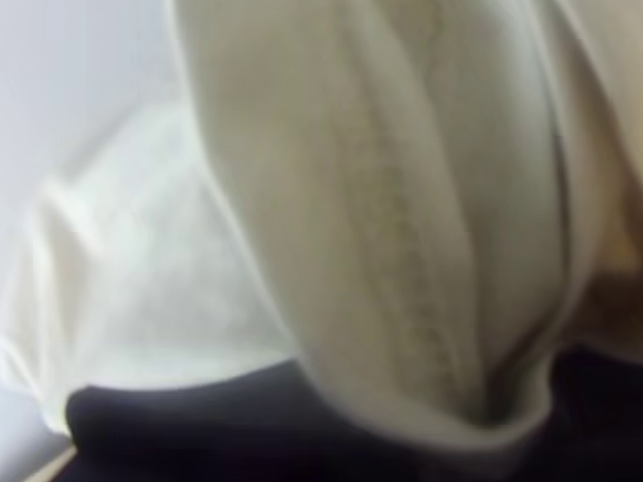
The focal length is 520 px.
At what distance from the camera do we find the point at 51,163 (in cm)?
42.3

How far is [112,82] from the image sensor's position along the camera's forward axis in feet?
1.302

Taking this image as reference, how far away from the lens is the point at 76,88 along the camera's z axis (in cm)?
38.8

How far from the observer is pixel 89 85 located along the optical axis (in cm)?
39.1
